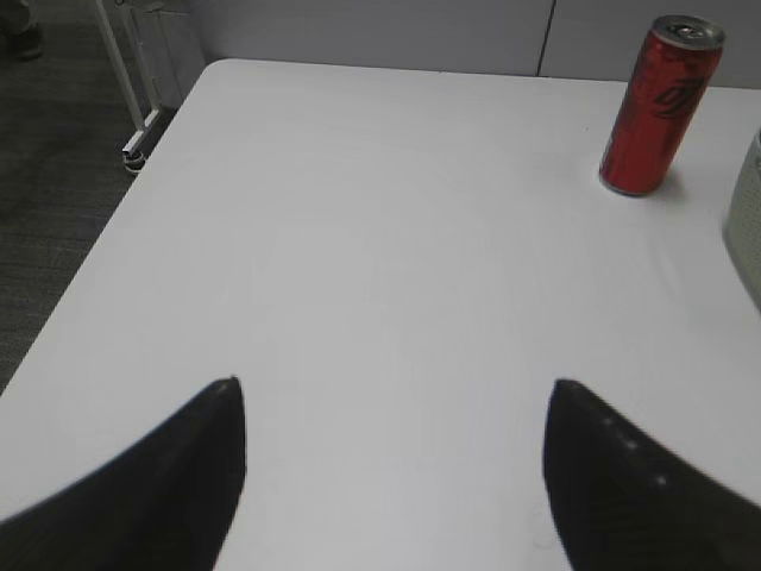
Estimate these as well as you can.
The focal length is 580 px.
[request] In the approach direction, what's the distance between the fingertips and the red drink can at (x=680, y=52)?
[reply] roughly 360 millimetres
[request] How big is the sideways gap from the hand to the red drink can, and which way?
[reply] right 213 millimetres
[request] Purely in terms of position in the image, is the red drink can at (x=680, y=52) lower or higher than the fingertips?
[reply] higher
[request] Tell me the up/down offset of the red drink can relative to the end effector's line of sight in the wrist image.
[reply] up 70 millimetres
